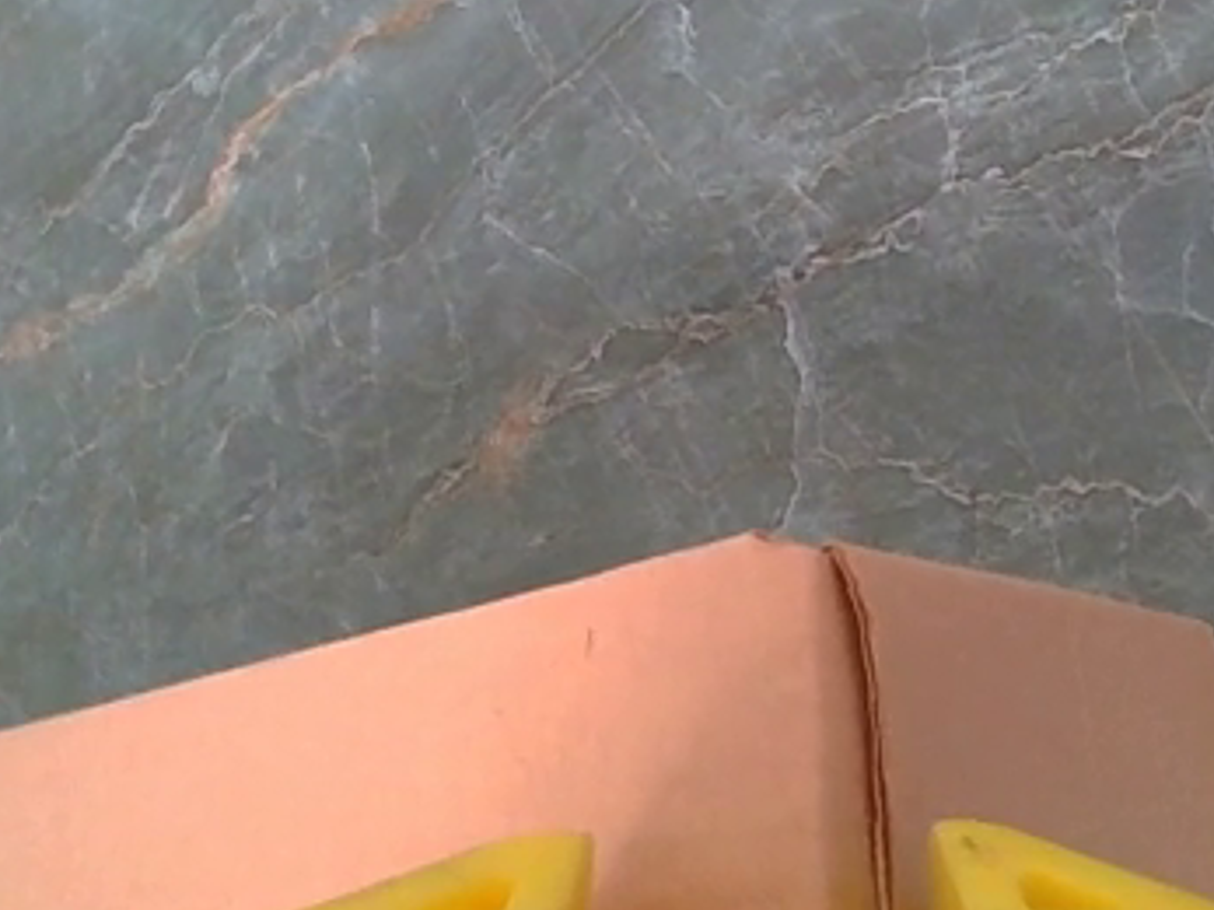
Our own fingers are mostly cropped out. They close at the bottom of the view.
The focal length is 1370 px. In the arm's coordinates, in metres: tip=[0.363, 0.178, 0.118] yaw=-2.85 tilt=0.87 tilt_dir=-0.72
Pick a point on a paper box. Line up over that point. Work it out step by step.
Paper box: at (757, 712)
Going straight down, the gripper lands at: (771, 891)
Gap right in the image ≈ -0.001 m
Gap up in the image ≈ 0.012 m
Image right, in the arm's axes = (cos(yaw), sin(yaw)) = (cos(-2.85), sin(-2.85)) = (-0.958, -0.287)
Image up, in the arm's axes = (-sin(yaw), cos(yaw)) = (0.287, -0.958)
Move = gap right × image right + gap up × image up = -0.001 × (-0.958, -0.287) + 0.012 × (0.287, -0.958) = (0.004, -0.011) m
Goal = tip + move = (0.363, 0.178) + (0.004, -0.011) = (0.367, 0.167) m
Distance to move = √(0.004² + (-0.011)²) = 0.012 m
Lined up before moving (within 0.02 m)? 0.012 < 0.02, so yes
